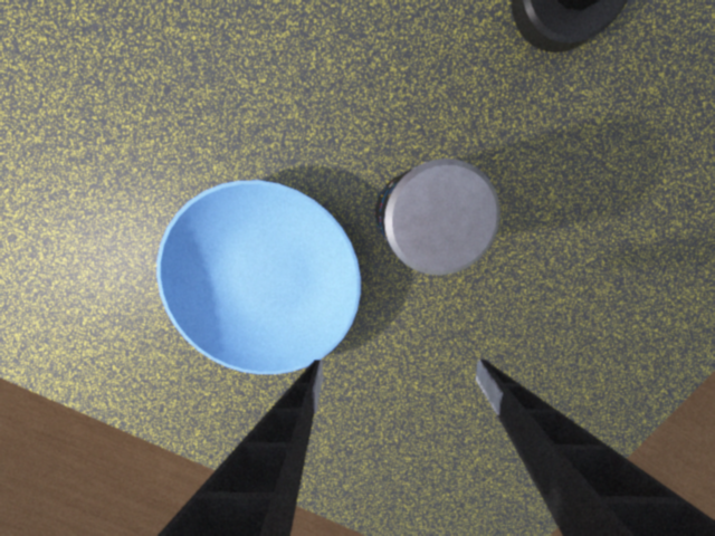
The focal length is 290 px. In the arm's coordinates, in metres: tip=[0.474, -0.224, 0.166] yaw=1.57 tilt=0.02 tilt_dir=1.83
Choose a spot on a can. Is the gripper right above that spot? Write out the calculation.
Can: pixel (439, 216)
Spot straight below the gripper: (378, 284)
Gap right in the image ≈ 0.029 m
Gap up in the image ≈ 0.079 m
Image right, in the arm's axes = (cos(yaw), sin(yaw)) = (cos(1.57), sin(1.57)) = (0.001, 1.000)
Image up, in the arm's axes = (-sin(yaw), cos(yaw)) = (-1.000, 0.001)
Move = gap right × image right + gap up × image up = 0.029 × (0.001, 1.000) + 0.079 × (-1.000, 0.001) = (-0.079, 0.029) m
Target = tip + move = (0.474, -0.224) + (-0.079, 0.029) = (0.395, -0.195) m
Distance to move = √((-0.079)² + 0.029²) = 0.084 m
Lined up (within 0.02 m)? 0.084 ≥ 0.02, so no
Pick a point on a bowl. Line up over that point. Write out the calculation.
Bowl: pixel (258, 277)
Spot straight below the gripper: (378, 284)
Gap right in the image ≈ -0.125 m
Gap up in the image ≈ 0.010 m
Image right, in the arm's axes = (cos(yaw), sin(yaw)) = (cos(1.57), sin(1.57)) = (0.001, 1.000)
Image up, in the arm's axes = (-sin(yaw), cos(yaw)) = (-1.000, 0.001)
Move = gap right × image right + gap up × image up = -0.125 × (0.001, 1.000) + 0.010 × (-1.000, 0.001) = (-0.010, -0.125) m
Target = tip + move = (0.474, -0.224) + (-0.010, -0.125) = (0.464, -0.349) m
Distance to move = √((-0.010)² + (-0.125)²) = 0.125 m
Lined up before the move (within 0.02 m)? 0.125 ≥ 0.02, so no
